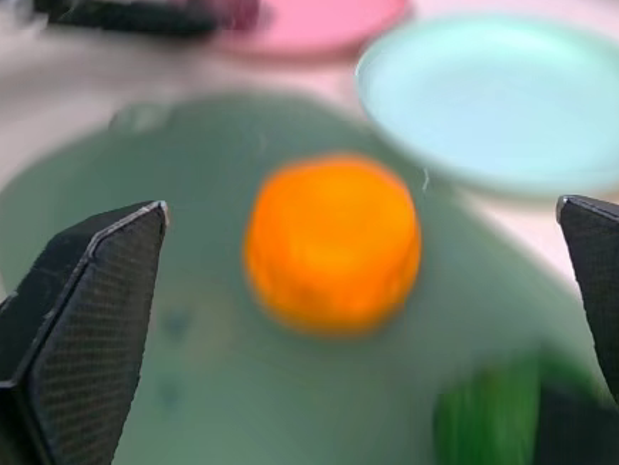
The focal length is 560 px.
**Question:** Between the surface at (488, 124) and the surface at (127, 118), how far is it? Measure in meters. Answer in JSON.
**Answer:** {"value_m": 0.223}

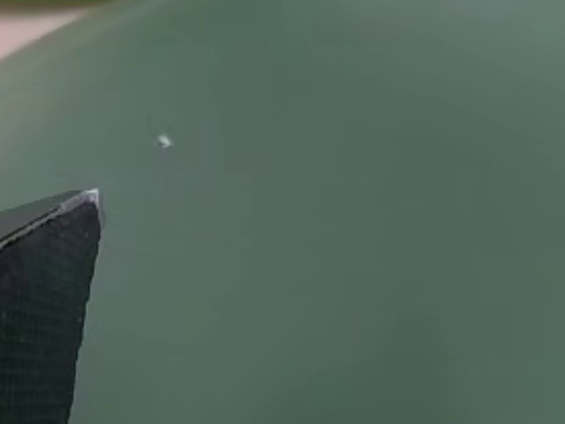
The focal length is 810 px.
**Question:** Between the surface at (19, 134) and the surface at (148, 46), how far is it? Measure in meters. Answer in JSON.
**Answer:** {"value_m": 0.045}

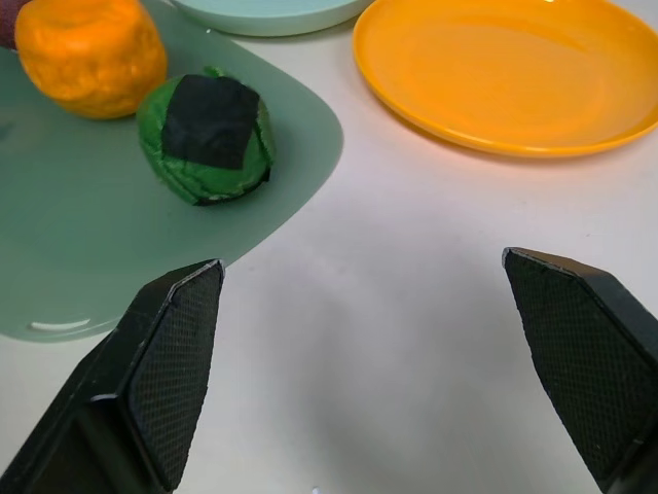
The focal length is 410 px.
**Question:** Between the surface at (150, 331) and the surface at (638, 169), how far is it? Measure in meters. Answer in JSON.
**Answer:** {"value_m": 0.250}

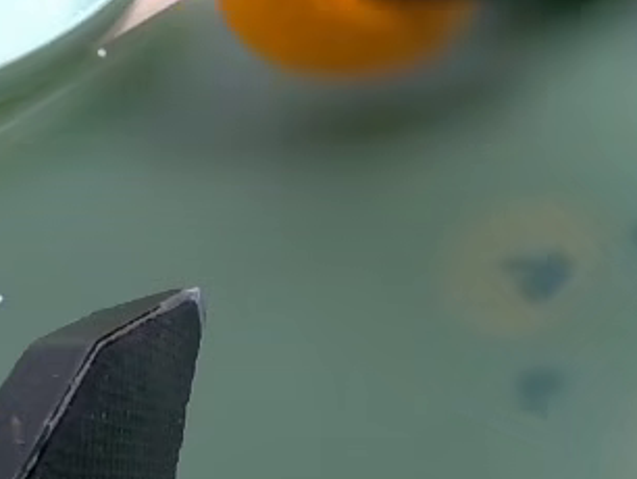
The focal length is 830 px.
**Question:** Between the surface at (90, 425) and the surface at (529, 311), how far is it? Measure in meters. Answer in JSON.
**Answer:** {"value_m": 0.133}

